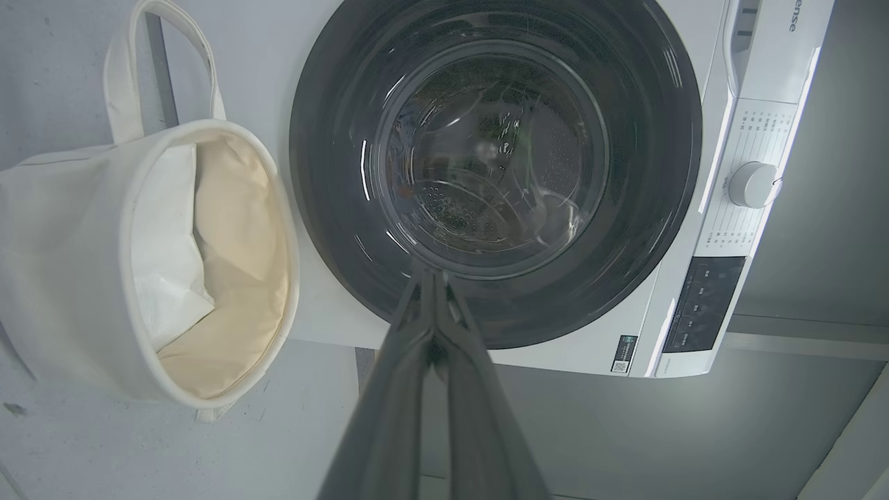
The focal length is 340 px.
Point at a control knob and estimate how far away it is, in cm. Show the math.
Pixel: (753, 183)
Opposite edges: (729, 180), (778, 189)
Apparent span = sqrt((778 - 729)^2 + (189 - 180)^2) = 50 px
Real span: about 6.6 cm
Depth = focal length * real span / apparent span = 340 * 6.6 / 50 = 44.9 cm
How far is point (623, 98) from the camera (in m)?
0.41
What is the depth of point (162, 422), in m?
0.60
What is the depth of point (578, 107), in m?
0.44
